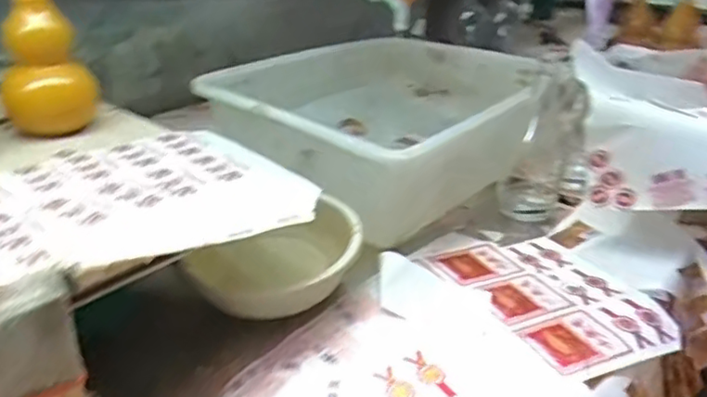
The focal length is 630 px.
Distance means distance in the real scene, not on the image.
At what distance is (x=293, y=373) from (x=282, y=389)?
0.81 inches

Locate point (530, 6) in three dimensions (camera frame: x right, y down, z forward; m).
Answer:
(0.546, -0.595, 1.933)

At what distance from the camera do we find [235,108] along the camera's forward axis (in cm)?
78.5

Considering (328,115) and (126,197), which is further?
(328,115)

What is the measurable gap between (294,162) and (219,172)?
0.519 feet

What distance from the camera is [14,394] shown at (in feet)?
1.363

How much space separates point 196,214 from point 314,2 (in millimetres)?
729

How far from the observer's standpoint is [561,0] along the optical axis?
1932 mm

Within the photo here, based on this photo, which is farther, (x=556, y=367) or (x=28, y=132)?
(x=28, y=132)

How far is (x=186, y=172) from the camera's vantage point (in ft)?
2.091

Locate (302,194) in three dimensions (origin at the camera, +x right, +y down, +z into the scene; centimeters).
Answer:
(-4.9, -0.4, 60.6)

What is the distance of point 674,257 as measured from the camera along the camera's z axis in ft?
2.580

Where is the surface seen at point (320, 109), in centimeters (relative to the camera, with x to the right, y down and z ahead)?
(-5.2, -14.0, 98.7)

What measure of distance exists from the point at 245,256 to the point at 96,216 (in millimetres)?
220

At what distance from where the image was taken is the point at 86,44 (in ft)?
3.275

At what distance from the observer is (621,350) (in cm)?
60.7

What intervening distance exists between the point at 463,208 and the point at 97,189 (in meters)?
0.481

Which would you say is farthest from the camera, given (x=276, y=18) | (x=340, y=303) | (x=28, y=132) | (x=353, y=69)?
(x=276, y=18)

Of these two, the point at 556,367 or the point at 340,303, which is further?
the point at 340,303

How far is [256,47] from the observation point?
4.163ft

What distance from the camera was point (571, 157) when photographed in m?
0.877

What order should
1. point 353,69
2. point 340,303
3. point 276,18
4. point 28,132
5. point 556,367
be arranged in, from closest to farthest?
1. point 556,367
2. point 340,303
3. point 28,132
4. point 353,69
5. point 276,18

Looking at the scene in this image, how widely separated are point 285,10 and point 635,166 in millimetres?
741
